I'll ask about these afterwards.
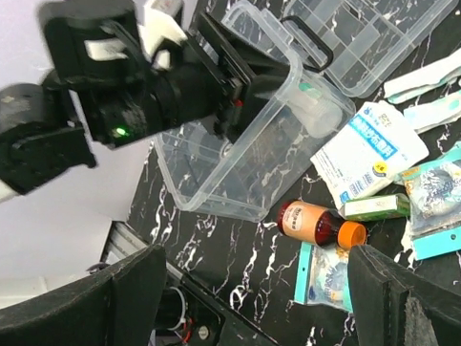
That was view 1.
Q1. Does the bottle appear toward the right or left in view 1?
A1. right

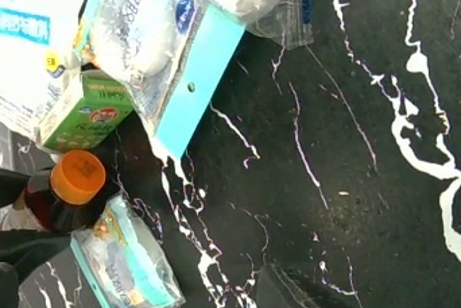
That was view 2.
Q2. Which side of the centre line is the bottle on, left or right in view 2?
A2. left

